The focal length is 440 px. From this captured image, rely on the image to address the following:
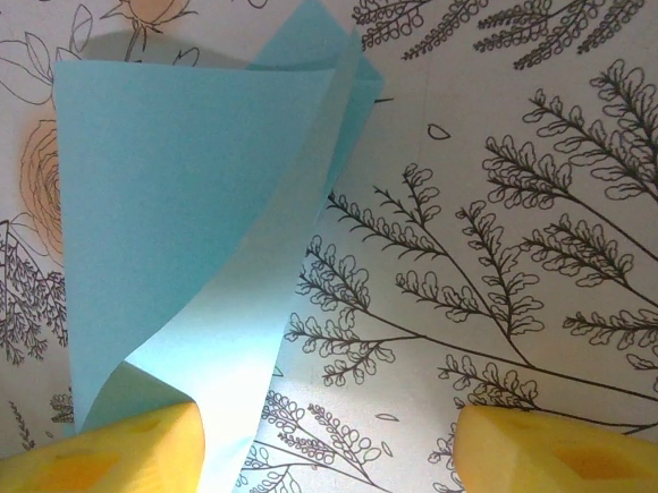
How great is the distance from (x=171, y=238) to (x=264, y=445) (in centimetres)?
5.6

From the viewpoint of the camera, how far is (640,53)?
67mm

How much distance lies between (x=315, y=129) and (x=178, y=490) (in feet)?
0.23

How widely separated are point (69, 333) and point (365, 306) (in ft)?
0.28

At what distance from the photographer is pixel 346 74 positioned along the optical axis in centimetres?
8.3

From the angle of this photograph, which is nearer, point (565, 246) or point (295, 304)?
point (565, 246)

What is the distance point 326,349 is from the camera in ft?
0.32

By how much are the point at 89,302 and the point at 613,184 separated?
0.12m

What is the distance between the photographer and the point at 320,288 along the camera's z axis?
0.10 meters

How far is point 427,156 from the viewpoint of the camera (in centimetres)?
8.2

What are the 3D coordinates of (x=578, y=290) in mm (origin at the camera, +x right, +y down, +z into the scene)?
(44, 8, 77)

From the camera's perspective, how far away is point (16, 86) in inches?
4.54

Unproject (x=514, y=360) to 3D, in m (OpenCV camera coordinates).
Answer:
(0.035, 0.022, 0.083)

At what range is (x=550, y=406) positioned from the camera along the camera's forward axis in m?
0.08

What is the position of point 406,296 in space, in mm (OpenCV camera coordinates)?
(16, 10, 89)

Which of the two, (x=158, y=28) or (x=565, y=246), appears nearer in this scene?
(x=565, y=246)

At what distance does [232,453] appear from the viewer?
0.360 feet

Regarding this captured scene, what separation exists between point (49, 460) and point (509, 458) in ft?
0.24

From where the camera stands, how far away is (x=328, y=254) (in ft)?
0.30

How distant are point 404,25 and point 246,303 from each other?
62mm
